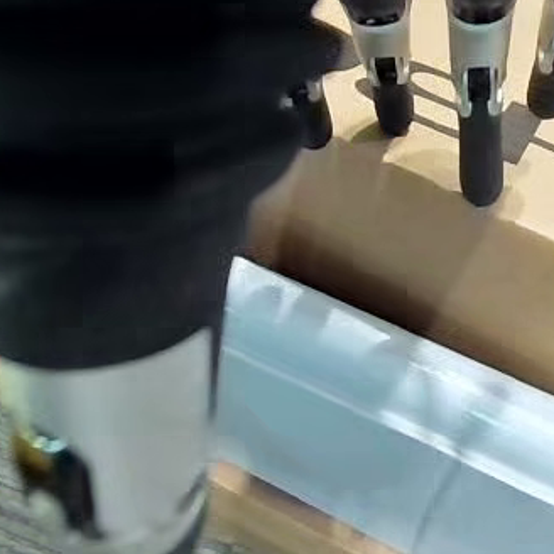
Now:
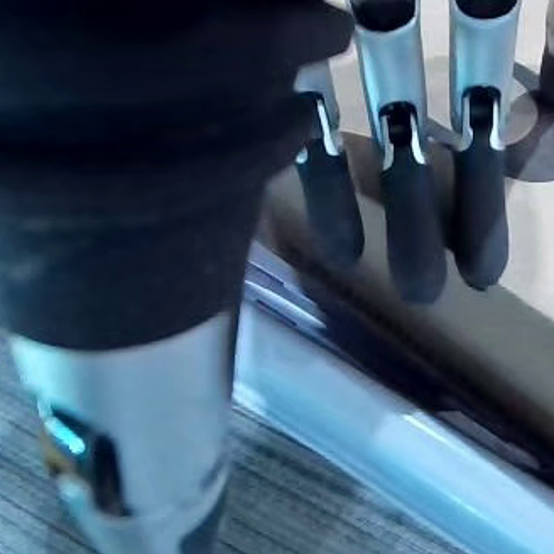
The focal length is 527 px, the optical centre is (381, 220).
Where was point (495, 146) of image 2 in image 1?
moved
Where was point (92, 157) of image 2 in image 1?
on the gripper
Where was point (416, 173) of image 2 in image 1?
moved
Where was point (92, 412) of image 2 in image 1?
moved
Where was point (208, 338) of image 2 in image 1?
on the gripper
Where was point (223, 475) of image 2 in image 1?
on the gripper
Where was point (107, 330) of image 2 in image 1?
on the gripper
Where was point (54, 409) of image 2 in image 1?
on the gripper
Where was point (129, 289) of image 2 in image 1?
on the gripper
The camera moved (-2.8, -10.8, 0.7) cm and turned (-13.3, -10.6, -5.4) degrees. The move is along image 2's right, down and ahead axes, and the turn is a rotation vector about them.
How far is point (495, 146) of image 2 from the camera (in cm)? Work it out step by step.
Same point in image 1: it moved, so can't triangulate
Depth ≈ 12.0 cm
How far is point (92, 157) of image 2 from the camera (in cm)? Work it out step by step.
Same point in image 1: it moves with the camera, so can't triangulate
Depth ≈ 5.5 cm
